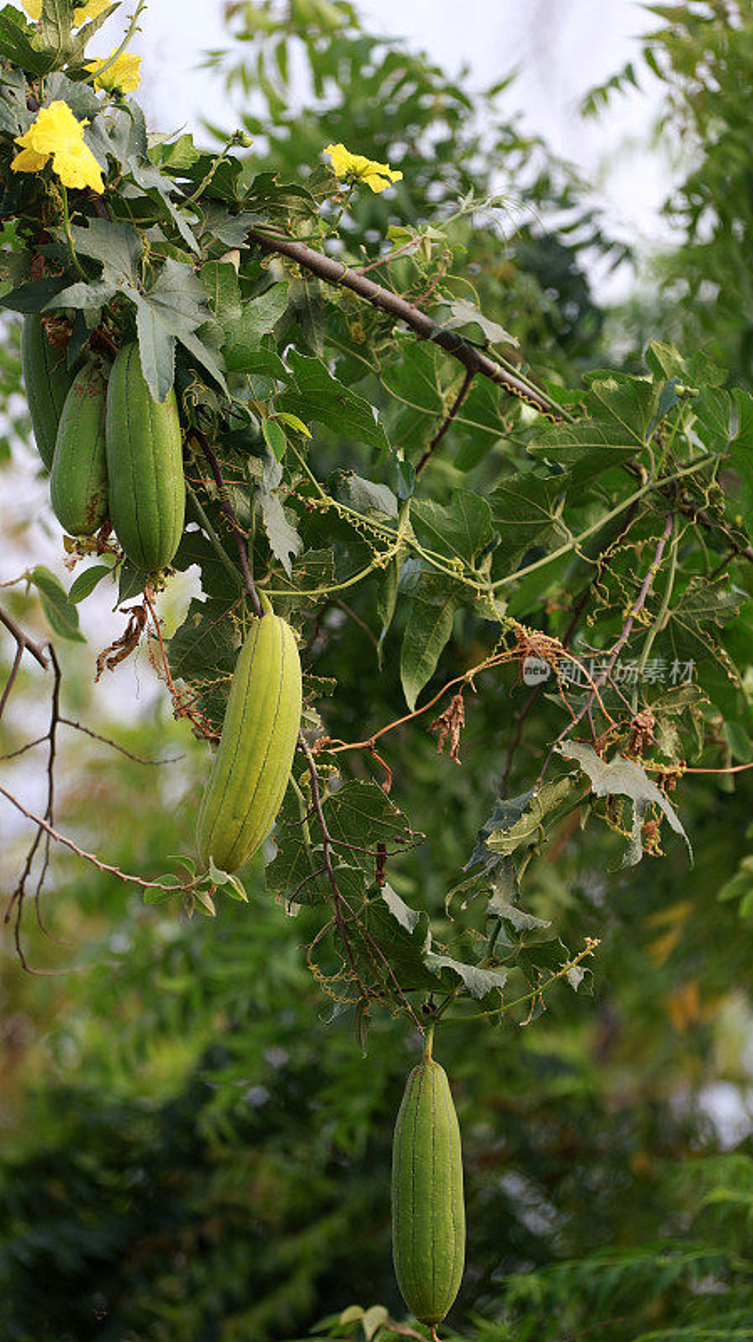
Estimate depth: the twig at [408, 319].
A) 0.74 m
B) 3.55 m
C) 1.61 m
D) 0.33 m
C
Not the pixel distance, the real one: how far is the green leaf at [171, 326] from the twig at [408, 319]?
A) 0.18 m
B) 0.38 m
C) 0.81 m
B
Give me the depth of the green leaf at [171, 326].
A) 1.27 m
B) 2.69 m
A
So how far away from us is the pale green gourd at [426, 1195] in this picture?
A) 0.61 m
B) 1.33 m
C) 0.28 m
B
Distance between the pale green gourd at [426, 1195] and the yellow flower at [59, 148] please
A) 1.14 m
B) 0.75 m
B
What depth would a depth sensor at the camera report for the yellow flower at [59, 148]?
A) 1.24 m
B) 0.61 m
A
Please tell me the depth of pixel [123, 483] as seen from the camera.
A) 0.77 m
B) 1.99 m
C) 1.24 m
C
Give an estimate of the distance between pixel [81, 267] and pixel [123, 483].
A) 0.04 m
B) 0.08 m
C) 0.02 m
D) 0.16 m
D
